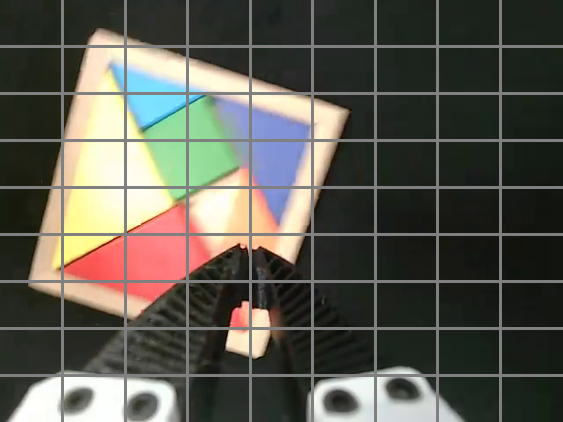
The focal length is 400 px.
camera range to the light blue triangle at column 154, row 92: 7 inches.
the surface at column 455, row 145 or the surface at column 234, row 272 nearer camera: The surface at column 234, row 272.
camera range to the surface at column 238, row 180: 7 inches.
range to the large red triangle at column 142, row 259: 8 inches.
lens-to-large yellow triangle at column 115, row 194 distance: 7 inches.
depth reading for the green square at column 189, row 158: 7 inches.
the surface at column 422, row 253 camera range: 7 inches.
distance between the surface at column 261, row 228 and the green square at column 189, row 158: 2 inches.
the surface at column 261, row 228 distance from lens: 7 inches.
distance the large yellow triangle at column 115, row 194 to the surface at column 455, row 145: 6 inches.
